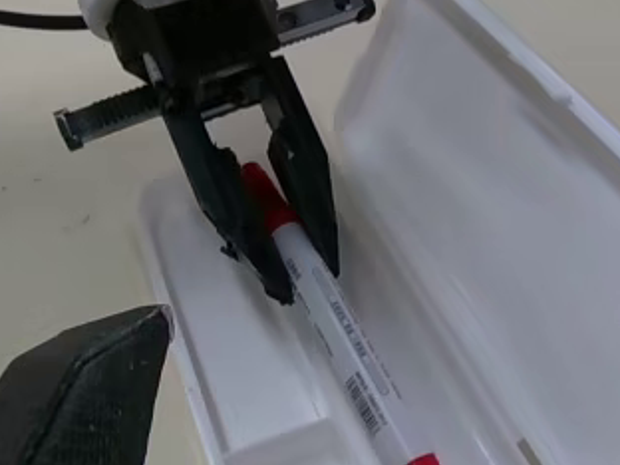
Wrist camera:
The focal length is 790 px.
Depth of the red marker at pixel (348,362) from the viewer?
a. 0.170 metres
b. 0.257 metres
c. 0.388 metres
b. 0.257 metres

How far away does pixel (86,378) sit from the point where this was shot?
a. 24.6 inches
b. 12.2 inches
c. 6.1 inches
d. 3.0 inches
d. 3.0 inches

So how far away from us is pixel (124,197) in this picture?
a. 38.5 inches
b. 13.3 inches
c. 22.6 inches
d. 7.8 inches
b. 13.3 inches

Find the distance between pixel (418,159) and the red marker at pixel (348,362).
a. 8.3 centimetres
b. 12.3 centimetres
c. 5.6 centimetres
a. 8.3 centimetres

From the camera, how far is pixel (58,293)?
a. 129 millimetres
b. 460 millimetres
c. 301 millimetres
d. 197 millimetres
c. 301 millimetres

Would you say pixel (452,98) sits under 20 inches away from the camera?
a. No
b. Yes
b. Yes

